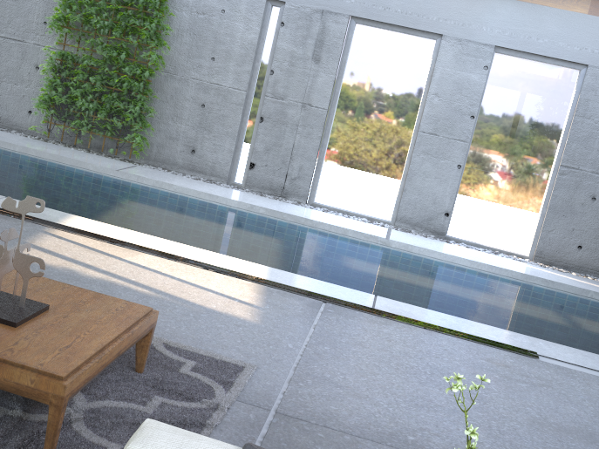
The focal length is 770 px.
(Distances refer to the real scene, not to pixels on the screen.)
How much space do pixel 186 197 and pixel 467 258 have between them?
3.36m

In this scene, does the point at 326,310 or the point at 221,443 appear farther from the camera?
the point at 326,310

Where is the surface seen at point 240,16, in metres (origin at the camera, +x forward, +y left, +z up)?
(9.91, 0.77, 2.70)

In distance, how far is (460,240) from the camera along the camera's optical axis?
9953 mm

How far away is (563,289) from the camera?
8856mm

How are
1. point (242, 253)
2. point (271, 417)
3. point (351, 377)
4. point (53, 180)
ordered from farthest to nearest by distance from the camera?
point (53, 180) > point (242, 253) > point (351, 377) > point (271, 417)

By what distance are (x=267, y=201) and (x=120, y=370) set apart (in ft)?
19.4

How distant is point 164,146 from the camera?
33.9ft

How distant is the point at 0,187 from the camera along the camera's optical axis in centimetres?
745

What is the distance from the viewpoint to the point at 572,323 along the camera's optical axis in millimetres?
7374

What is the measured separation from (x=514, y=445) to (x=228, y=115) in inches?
270

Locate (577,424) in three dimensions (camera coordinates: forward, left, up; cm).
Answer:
(466, -163, -117)

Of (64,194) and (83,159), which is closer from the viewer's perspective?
(64,194)

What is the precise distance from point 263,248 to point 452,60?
3834 mm

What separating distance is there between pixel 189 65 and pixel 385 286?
4580mm

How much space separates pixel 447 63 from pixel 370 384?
6.07 metres

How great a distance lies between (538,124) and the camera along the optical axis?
31.6ft

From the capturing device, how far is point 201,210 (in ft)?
28.2

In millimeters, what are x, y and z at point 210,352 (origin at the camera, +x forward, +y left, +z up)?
(4362, 501, -720)

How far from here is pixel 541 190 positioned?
32.0 feet

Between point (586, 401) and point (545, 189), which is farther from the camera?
point (545, 189)

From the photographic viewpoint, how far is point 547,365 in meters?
5.67

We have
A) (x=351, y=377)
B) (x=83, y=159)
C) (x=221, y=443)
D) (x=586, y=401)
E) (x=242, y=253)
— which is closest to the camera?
(x=221, y=443)
